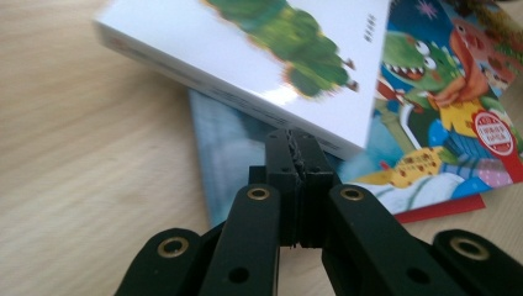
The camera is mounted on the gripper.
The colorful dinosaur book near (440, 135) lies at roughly 0.16 m from the camera.
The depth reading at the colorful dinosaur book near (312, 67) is 0.13 m.
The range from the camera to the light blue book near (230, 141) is 0.12 m.
